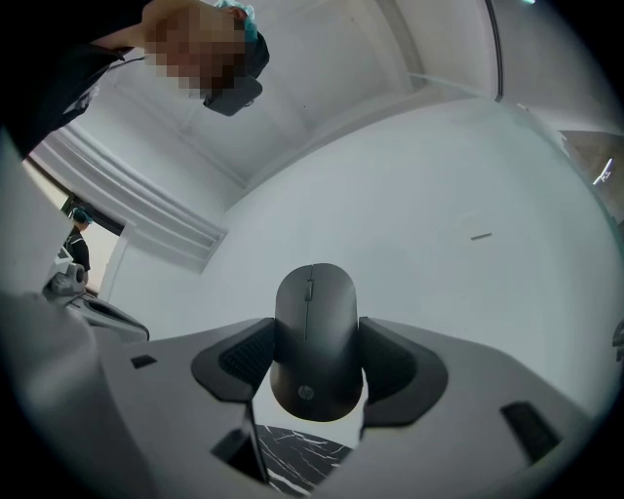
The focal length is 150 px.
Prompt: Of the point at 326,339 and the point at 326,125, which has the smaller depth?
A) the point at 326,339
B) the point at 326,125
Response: A) the point at 326,339

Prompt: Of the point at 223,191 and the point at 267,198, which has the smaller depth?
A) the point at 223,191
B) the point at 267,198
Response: B) the point at 267,198

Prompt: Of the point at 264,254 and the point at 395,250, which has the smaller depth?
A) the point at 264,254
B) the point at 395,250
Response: B) the point at 395,250

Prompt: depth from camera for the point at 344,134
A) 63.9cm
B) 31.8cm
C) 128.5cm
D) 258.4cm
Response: C) 128.5cm

